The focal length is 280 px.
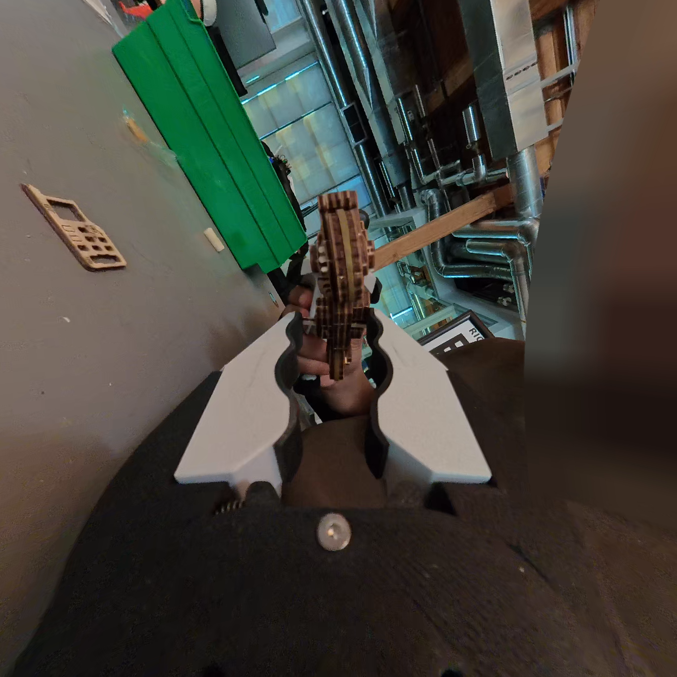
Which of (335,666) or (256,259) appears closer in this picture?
(335,666)

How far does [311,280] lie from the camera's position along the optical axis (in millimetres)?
235

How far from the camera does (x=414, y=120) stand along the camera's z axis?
391.1 cm

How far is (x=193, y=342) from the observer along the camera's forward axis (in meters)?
0.188

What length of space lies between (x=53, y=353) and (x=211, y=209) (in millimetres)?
329

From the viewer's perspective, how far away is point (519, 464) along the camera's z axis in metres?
0.065

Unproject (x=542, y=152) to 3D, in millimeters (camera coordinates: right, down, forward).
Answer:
(1859, -1698, 2589)

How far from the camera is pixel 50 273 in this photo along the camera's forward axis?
0.364 feet

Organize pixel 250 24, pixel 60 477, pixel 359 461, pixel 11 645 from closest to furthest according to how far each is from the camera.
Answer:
1. pixel 11 645
2. pixel 60 477
3. pixel 359 461
4. pixel 250 24

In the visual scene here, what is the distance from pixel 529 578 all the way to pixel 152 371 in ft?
0.507

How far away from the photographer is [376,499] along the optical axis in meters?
0.238

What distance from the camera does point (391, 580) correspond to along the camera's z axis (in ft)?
0.146

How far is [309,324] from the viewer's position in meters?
0.147

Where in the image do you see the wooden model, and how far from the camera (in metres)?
(341, 270), 0.115 metres

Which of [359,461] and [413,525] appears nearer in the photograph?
[413,525]

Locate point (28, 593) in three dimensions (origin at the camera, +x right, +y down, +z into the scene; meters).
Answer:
(-0.072, 0.059, 0.066)

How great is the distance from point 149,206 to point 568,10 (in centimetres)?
348.6

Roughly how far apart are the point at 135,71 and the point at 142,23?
1.77 inches
